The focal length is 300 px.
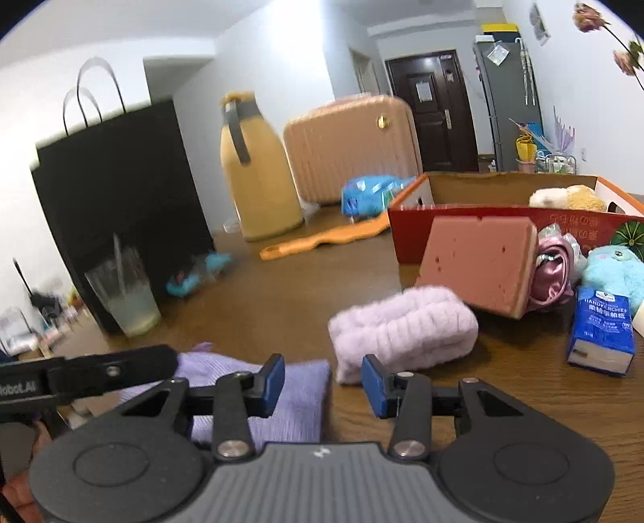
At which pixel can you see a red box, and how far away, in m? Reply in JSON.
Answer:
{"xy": [410, 231], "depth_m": 0.318}

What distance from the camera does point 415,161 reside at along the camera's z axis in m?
0.590

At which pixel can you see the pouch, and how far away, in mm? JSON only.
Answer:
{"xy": [300, 402], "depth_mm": 184}

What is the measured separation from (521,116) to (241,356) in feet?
10.429

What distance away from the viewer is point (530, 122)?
2017mm

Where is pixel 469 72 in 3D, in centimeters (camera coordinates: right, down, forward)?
(217.6, -323.8, 315.4)

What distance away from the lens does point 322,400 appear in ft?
0.621

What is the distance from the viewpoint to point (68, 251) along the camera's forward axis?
30.8 centimetres

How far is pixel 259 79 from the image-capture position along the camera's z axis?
2.562m

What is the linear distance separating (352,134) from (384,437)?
0.607m

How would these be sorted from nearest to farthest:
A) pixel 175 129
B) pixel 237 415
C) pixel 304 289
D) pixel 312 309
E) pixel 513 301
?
pixel 237 415
pixel 513 301
pixel 312 309
pixel 304 289
pixel 175 129

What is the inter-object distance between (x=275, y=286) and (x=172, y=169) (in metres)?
0.275

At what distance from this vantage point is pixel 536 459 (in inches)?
1.66

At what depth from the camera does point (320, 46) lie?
7.080 feet

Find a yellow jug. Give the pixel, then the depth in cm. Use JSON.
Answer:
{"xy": [258, 172], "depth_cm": 53.8}

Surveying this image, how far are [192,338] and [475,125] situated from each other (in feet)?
15.774

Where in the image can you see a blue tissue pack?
(601, 330)

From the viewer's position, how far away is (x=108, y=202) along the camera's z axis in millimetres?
346

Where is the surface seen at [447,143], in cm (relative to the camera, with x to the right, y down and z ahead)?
(191.7, -227.0, 393.9)

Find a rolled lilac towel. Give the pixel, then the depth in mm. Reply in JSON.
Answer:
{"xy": [403, 330], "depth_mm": 186}

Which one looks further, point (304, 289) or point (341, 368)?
point (304, 289)

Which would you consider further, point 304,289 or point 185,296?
point 185,296

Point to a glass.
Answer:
(129,297)
